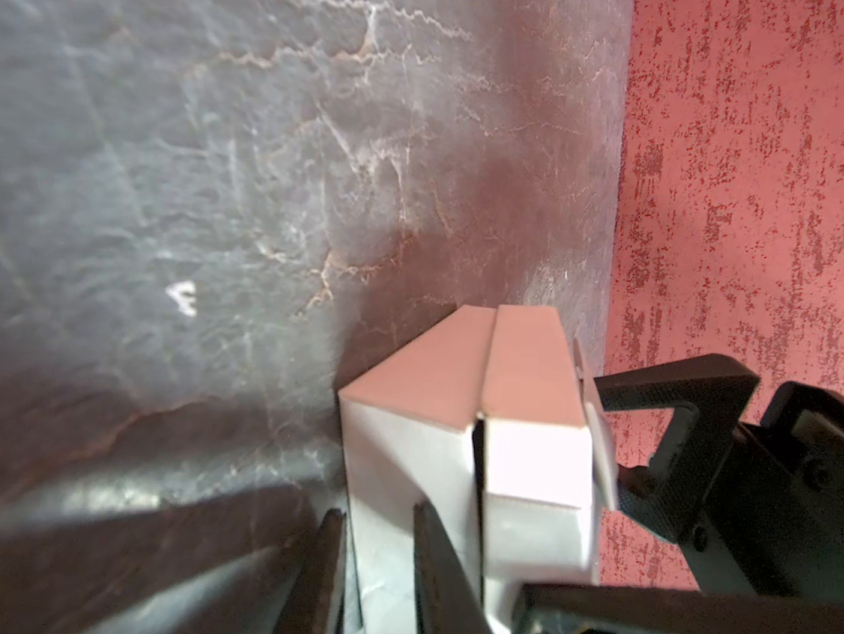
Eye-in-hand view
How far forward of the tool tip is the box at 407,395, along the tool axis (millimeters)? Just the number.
12

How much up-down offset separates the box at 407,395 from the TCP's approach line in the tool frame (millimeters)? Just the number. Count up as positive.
27

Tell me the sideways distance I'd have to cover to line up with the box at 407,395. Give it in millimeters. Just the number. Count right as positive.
6

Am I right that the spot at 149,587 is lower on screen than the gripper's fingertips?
yes

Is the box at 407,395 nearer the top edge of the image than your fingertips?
yes

